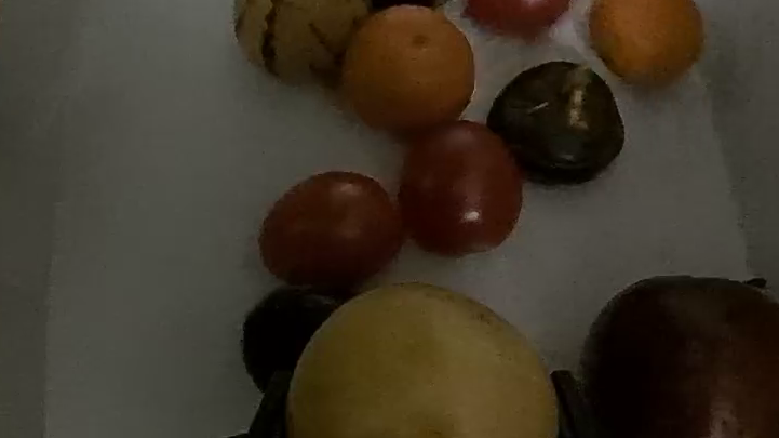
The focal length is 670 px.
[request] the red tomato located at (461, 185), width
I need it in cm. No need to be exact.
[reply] Roughly 4 centimetres
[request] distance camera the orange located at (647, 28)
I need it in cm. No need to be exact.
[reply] Roughly 20 centimetres
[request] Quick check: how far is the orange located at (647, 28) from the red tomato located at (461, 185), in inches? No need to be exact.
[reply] Roughly 3 inches
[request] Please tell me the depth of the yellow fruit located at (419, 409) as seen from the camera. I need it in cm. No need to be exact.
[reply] Roughly 9 centimetres
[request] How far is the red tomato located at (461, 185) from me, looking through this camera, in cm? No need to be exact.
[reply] Roughly 19 centimetres
